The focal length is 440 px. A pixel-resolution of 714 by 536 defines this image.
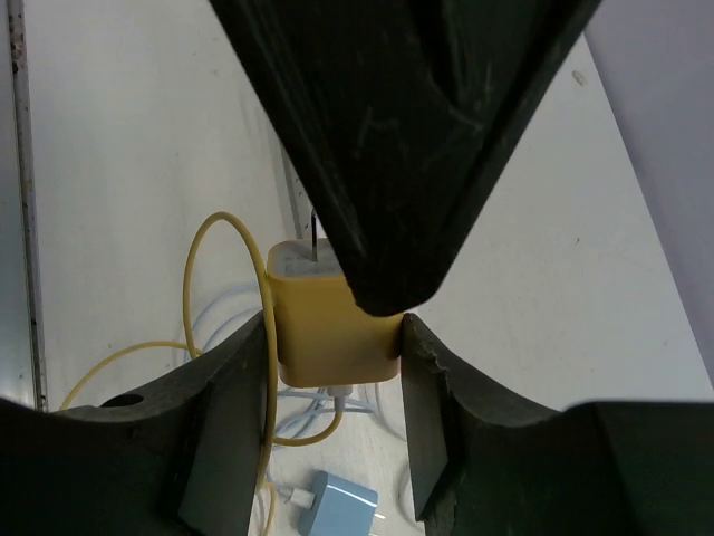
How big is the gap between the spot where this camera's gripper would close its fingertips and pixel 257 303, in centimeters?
20.0

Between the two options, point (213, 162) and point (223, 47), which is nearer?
point (213, 162)

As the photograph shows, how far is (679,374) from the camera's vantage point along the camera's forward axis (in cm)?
53.1

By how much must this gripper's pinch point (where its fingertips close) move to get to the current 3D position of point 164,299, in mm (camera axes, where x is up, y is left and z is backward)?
(-1, 131, -160)

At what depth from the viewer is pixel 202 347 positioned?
1.019ft

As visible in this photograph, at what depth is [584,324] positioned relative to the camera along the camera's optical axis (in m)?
0.48

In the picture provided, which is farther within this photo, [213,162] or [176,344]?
[213,162]

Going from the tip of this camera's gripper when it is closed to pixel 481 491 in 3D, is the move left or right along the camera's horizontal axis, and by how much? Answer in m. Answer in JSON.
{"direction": "right", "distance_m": 0.023}

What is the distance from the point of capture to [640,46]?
59.5 cm

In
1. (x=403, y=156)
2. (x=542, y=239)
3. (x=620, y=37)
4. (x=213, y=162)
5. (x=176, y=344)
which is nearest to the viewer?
(x=403, y=156)

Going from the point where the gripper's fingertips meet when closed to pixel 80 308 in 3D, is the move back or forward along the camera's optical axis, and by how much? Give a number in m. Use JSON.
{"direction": "forward", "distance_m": 0.137}

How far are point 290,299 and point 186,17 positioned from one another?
368 millimetres

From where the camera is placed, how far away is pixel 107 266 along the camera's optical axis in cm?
29.9

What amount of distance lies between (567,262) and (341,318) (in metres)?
0.45

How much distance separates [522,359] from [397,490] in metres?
0.18

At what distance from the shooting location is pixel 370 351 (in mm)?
138

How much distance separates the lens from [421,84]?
0.06 meters

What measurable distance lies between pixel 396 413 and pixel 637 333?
0.35 m

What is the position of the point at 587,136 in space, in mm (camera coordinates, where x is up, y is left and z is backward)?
(186, -311, -586)

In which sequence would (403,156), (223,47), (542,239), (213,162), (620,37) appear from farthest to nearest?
(620,37), (542,239), (223,47), (213,162), (403,156)

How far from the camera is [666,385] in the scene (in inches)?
20.25

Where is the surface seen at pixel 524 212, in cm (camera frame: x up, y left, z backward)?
(7.0, -19.0, -49.4)

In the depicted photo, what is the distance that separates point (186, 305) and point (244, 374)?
0.23m

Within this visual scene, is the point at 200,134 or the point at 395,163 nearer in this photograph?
the point at 395,163

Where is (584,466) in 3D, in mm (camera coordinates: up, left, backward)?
(-16, -19, -36)

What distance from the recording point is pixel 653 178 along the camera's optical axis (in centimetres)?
59.9
